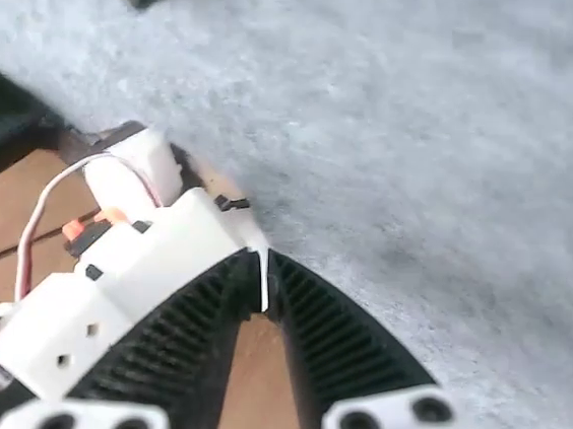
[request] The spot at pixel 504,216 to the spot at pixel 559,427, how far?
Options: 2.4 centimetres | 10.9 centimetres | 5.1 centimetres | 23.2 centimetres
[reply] 10.9 centimetres
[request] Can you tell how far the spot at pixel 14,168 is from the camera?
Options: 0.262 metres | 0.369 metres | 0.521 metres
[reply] 0.262 metres
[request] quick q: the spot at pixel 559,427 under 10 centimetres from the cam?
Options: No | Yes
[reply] No
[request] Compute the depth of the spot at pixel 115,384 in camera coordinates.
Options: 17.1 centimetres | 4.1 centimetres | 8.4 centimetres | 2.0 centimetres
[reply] 8.4 centimetres
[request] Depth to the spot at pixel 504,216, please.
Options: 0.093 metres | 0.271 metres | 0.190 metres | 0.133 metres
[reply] 0.133 metres
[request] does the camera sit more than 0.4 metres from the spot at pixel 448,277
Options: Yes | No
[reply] No
